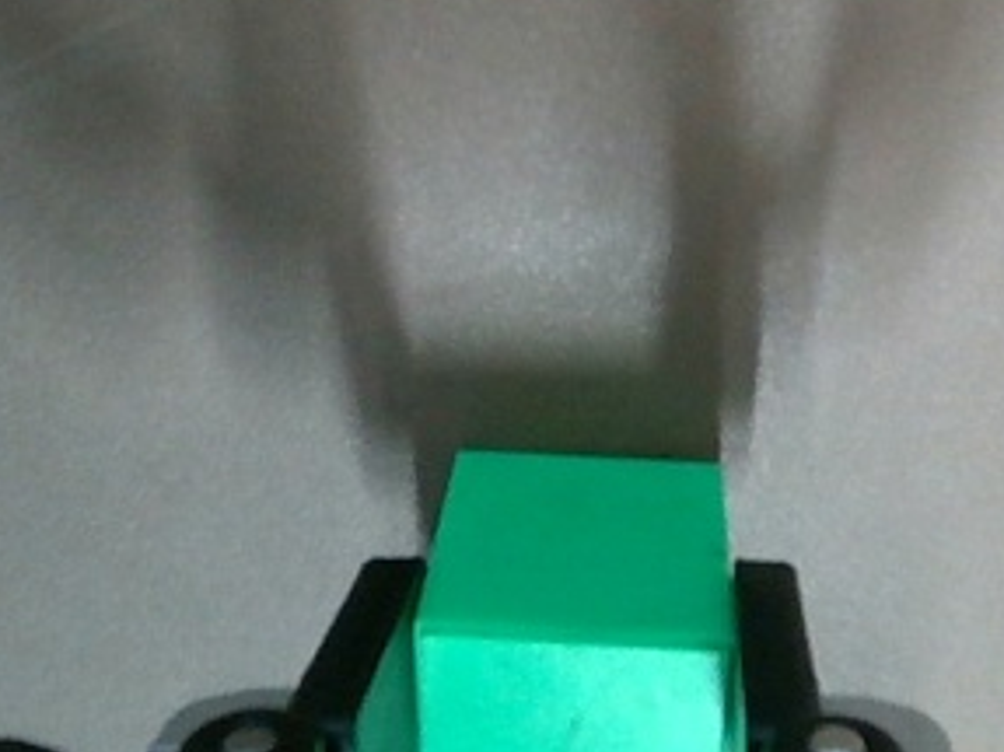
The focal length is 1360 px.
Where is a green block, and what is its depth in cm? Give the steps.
Location: (575, 617)
Opposite edges: (418, 662), (736, 662)
Apparent size = 736 - 418 = 318 px
Actual size: about 3.3 cm
Distance = focal length * actual size / apparent size = 1360 * 3.3 / 318 = 14.1 cm
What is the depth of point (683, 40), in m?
0.155
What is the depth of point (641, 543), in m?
0.156
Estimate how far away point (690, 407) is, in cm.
17.6
